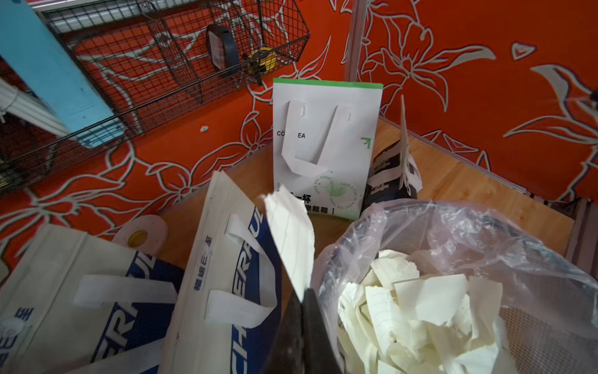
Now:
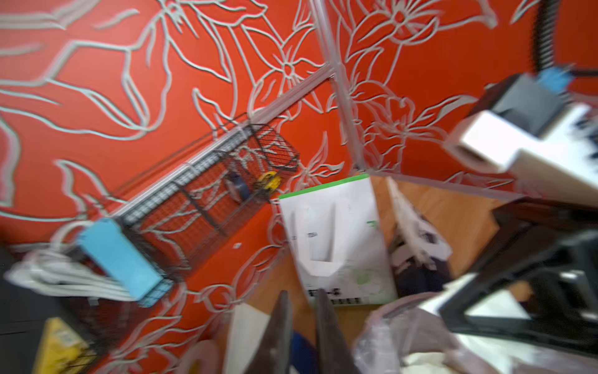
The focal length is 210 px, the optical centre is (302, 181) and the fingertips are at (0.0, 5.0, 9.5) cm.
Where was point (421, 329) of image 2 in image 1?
[407, 229]
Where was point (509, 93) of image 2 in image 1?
out of view
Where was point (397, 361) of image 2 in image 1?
[377, 250]
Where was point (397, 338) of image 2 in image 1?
[384, 232]
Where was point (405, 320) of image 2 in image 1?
[402, 216]
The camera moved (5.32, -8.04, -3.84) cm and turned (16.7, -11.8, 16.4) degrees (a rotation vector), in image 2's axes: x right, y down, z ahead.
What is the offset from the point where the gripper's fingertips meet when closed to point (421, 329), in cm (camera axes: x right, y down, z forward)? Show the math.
In image 1: (407, 229)
Lens distortion: small
With the camera's turn undone = (407, 229) rotated by (-16.7, 11.8, -16.4) degrees = (506, 263)
Disparity in x = 506 - 421 = 85 px
Pixels from centre = 506 - 302 = 204 px
Depth = (focal length * move right - pixels from centre * move ahead) / disparity = (210 * 5.32 - 204 * (-3.84)) / 85 = (1117.2 - (-783.36)) / 85 = 1900.56 / 85 = 22.4 cm
Right of the camera: about 12.7 cm
Down from the camera: about 14.9 cm
Offset = (right, down, depth) - fingertips = (12.7, 14.9, 22.4) - (0.0, 5.0, 9.5) = (12.7, 9.9, 12.9) cm
Between the fingers? no
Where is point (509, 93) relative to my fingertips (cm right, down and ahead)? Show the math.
In image 1: out of view, so can't triangulate
Estimated depth: about 11.5 cm
Right of the camera: about 11.4 cm
Down from the camera: about -4.5 cm
Offset = (right, down, depth) - fingertips = (11.4, -4.5, 11.5) - (0.0, 5.0, 9.5) = (11.4, -9.5, 2.0) cm
Between the fingers? no
